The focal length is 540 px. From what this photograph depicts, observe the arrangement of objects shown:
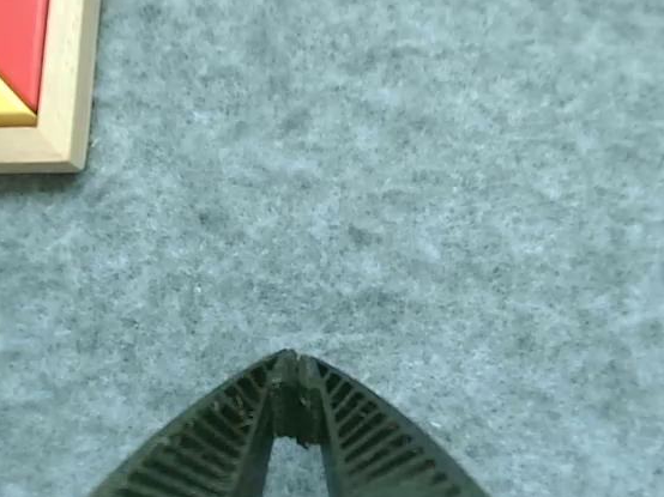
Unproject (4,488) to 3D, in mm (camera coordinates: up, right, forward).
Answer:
(-60, -82, 134)

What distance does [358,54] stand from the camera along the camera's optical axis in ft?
0.49

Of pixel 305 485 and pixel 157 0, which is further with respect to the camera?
pixel 157 0

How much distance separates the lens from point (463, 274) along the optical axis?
5.42 inches

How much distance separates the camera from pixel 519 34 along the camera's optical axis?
148 mm

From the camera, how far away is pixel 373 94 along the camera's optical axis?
14.7cm

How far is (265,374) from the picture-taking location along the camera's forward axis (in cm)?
11.6

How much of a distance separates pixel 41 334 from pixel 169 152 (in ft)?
0.19

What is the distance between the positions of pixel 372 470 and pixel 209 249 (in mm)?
76

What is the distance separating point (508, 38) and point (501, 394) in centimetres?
9.4

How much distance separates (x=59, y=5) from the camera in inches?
5.80

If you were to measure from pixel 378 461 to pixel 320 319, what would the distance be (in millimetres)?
52

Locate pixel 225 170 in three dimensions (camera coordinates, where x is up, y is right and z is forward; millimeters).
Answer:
(21, -28, 146)

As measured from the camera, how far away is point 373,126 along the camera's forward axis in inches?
5.74

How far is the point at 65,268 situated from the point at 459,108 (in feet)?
0.37

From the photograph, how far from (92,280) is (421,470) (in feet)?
0.32

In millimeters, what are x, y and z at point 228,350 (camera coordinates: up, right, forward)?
(-26, -26, 137)

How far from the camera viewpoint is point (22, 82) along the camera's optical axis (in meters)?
0.14

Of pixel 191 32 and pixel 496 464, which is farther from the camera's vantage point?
pixel 191 32

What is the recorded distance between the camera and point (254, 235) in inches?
5.60

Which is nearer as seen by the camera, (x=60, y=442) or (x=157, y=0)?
(x=60, y=442)
